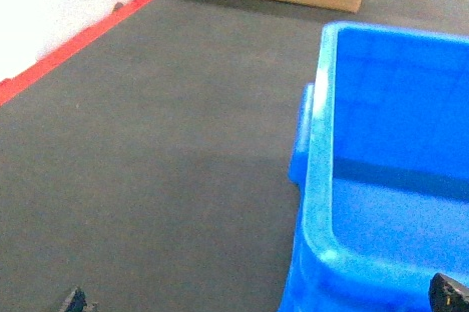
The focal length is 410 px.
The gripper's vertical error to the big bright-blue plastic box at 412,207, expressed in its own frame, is 6.3 inches down.
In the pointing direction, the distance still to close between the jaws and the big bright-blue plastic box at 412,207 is 12.3 inches.
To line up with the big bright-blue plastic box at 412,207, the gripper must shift right.
